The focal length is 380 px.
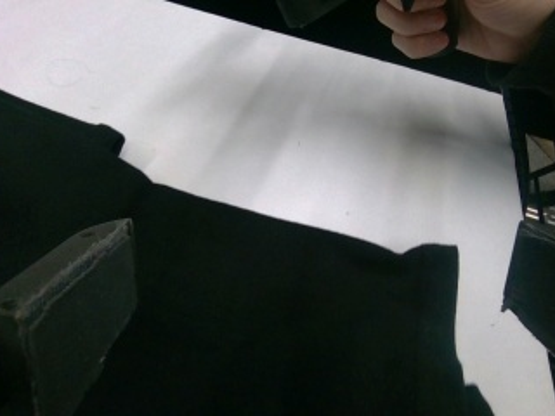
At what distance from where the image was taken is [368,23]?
0.388 m

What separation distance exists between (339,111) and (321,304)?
0.175m

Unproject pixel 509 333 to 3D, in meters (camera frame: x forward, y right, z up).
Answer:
(0.203, 0.128, -0.070)

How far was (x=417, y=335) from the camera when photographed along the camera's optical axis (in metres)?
0.190

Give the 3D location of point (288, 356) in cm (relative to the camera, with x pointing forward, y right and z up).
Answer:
(17.5, 0.5, -6.9)

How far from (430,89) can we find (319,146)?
0.487 feet

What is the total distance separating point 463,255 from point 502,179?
0.304 ft

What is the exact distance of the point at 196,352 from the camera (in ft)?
0.564

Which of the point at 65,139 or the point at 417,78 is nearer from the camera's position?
the point at 65,139

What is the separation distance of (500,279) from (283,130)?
17.7 centimetres

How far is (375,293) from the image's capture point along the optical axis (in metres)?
0.202

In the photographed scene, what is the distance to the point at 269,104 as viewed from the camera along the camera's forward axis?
303 mm

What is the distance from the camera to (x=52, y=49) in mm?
312

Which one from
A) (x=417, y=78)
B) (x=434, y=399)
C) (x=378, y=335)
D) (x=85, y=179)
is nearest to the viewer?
(x=434, y=399)

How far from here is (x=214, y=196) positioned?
23.7 cm

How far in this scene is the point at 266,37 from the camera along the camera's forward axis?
36.9 centimetres

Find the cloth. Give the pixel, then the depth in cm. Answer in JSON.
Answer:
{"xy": [267, 293], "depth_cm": 19.5}

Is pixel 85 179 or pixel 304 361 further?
pixel 85 179
